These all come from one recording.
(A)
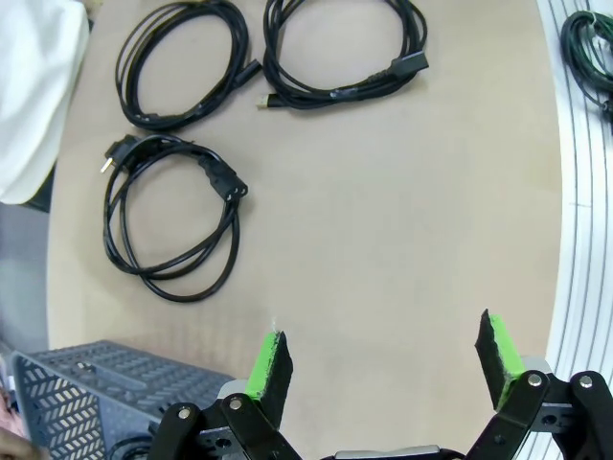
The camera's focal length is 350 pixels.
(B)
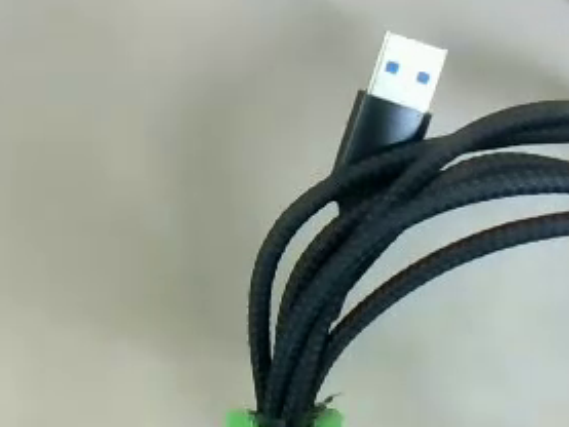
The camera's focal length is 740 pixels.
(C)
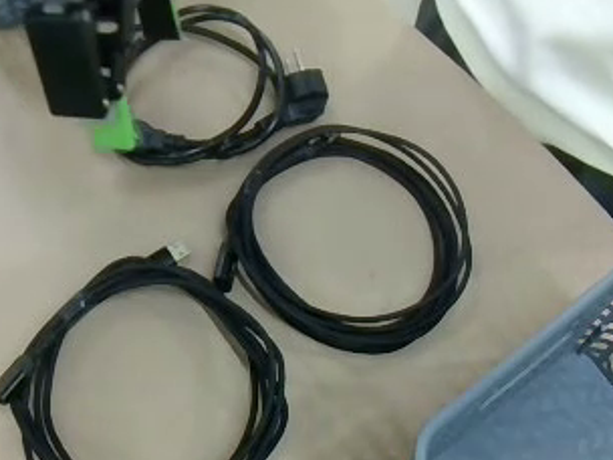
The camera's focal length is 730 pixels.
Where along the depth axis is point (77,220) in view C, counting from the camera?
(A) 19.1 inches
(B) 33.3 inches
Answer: (A) 19.1 inches
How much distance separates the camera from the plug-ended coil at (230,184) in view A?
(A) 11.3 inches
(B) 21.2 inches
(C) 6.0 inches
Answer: (A) 11.3 inches
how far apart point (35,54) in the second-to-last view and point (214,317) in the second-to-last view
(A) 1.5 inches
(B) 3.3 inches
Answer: (B) 3.3 inches
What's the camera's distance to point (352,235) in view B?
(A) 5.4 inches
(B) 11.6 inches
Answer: (A) 5.4 inches
